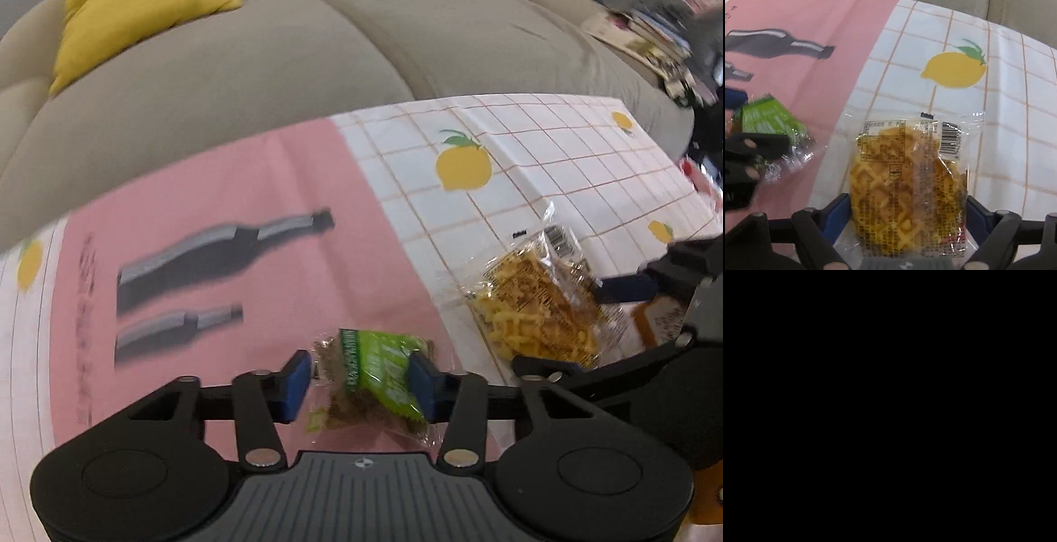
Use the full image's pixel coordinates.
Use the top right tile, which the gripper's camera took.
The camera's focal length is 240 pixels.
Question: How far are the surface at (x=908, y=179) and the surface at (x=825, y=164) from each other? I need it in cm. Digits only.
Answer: 7.9

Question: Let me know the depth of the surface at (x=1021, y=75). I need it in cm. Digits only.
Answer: 22.6

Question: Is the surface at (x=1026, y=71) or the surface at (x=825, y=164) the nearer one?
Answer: surface at (x=825, y=164)

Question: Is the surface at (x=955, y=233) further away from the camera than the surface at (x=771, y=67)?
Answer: no

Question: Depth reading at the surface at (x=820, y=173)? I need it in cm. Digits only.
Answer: 17.2

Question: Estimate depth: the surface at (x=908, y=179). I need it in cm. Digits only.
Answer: 12.3

